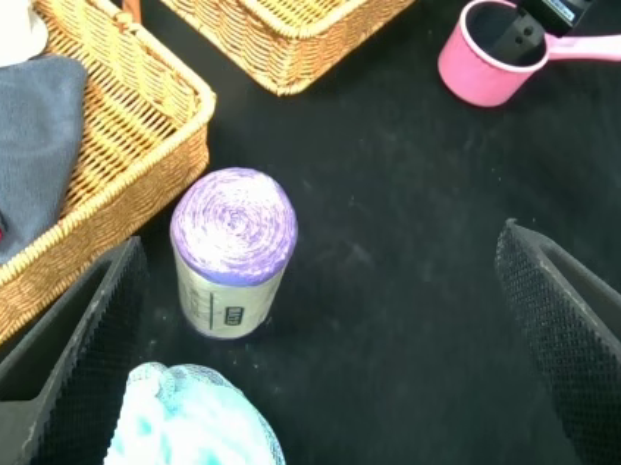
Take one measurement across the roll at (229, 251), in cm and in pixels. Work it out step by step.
Actual size ≈ 5.9 cm
Endpoints: (171, 228), (282, 273)
Size in pixels = √((282 − 171)² + (273 − 228)²) = 120 px
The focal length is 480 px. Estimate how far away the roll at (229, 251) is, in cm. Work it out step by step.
Depth = focal length × actual size ÷ size in pixels = 480 × 5.9 ÷ 120 = 23.6 cm
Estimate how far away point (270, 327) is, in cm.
33.1
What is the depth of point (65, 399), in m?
0.078
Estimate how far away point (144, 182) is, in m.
0.305
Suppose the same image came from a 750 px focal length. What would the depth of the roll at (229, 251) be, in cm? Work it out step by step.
Depth = focal length × actual size ÷ size in pixels = 750 × 5.9 ÷ 120 = 36.9 cm
